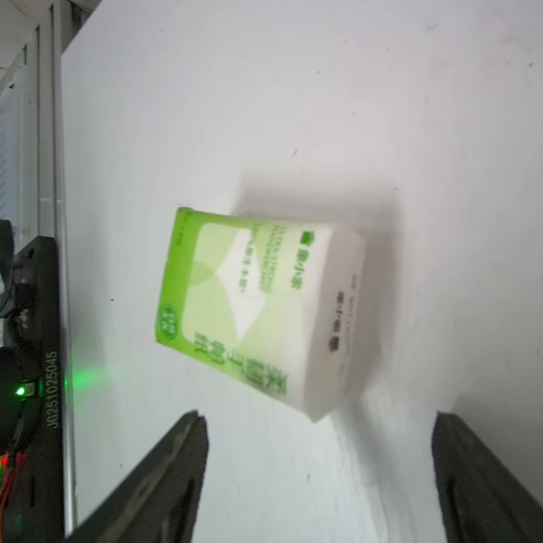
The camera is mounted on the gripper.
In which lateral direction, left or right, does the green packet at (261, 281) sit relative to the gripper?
Left
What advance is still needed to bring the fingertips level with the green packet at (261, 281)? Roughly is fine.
3 cm
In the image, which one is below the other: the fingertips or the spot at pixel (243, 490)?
The spot at pixel (243, 490)
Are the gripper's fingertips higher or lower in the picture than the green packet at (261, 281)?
Lower
